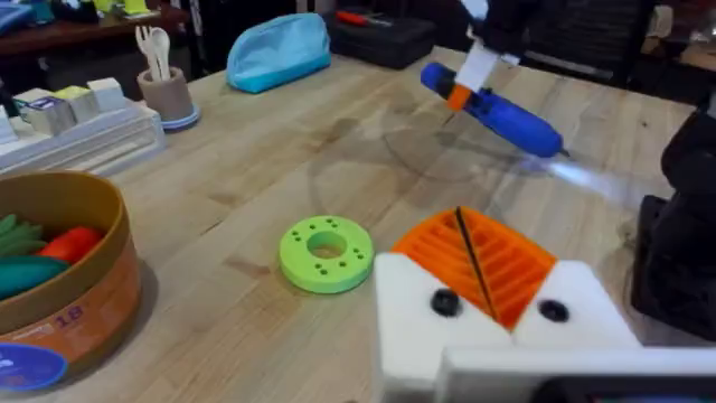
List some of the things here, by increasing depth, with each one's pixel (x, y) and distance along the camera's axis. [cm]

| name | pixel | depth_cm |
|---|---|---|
| teal toy vegetable | [18, 275] | 23.5 |
| round wooden box | [83, 314] | 26.0 |
| green toy vegetable | [28, 246] | 30.4 |
| red toy vegetable | [71, 246] | 30.4 |
| green ring | [307, 271] | 35.7 |
| terracotta pot | [171, 99] | 54.9 |
| teal pouch | [282, 49] | 70.0 |
| black case | [397, 46] | 77.0 |

